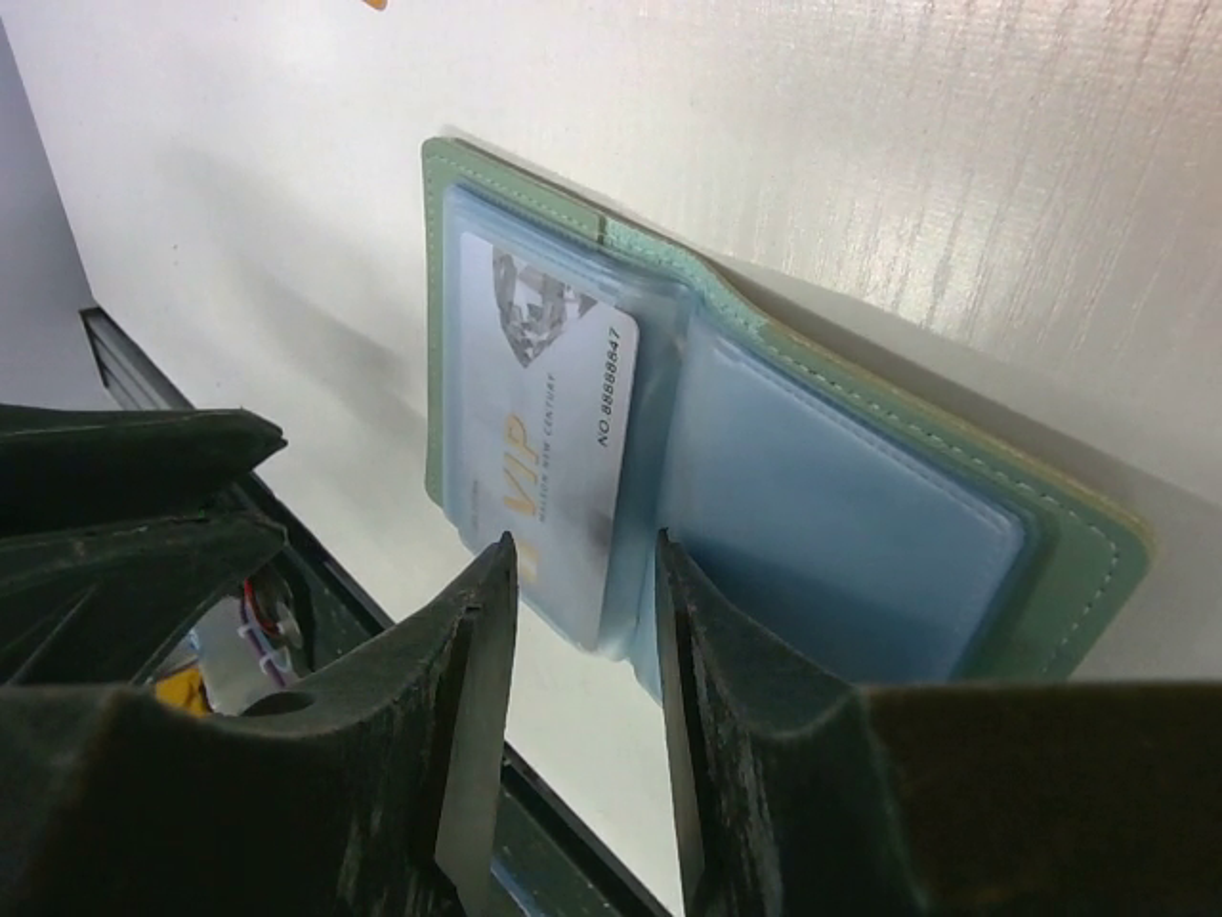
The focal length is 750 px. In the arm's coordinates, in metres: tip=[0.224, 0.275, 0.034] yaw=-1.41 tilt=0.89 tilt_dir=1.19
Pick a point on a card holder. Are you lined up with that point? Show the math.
Card holder: pixel (909, 549)
Where the gripper would land if it went straight down: (620, 543)
Offset right in the picture ≈ 0.059 m
Offset up in the picture ≈ 0.026 m
Picture right, in the arm's axes = (cos(yaw), sin(yaw)) = (cos(-1.41), sin(-1.41)) = (0.160, -0.987)
Picture up, in the arm's axes = (-sin(yaw), cos(yaw)) = (0.987, 0.160)
Move = offset right · picture right + offset up · picture up = 0.059 · (0.160, -0.987) + 0.026 · (0.987, 0.160) = (0.035, -0.054) m
Goal = tip + move = (0.224, 0.275) + (0.035, -0.054) = (0.259, 0.221) m
Distance to move = √(0.035² + (-0.054)²) = 0.064 m
Lined up (within 0.02 m)? 0.064 ≥ 0.02, so no
